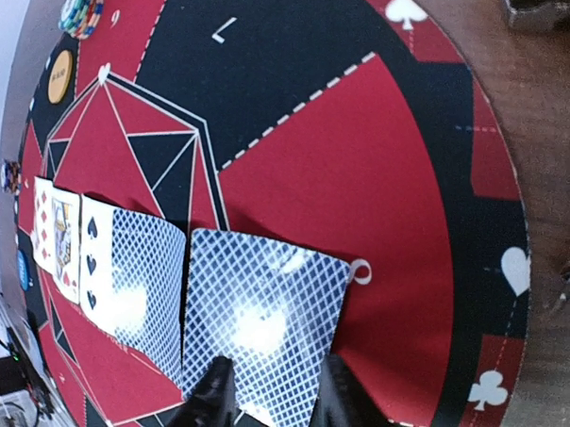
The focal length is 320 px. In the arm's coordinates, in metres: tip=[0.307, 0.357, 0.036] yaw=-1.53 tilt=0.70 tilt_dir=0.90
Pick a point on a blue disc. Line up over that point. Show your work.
Blue disc: pixel (24, 271)
Where the gripper would land: (305, 348)
Error right in the image ~ -0.362 m
Error up in the image ~ -0.021 m, after correcting for the viewing angle (in raw pixels, the point is above the landing spot)
Image right, in the arm's axes = (cos(yaw), sin(yaw)) = (cos(-1.53), sin(-1.53)) = (0.041, -0.999)
Image up, in the arm's axes = (-sin(yaw), cos(yaw)) = (0.999, 0.041)
Move = error right * image right + error up * image up = -0.362 * (0.041, -0.999) + (-0.021) * (0.999, 0.041) = (-0.036, 0.361) m
Target = tip + move = (0.307, 0.357) + (-0.036, 0.361) = (0.271, 0.718) m
Distance to move = sqrt((-0.036)**2 + 0.361**2) = 0.363 m
Already lined up (within 0.02 m)? 0.363 >= 0.02, so no
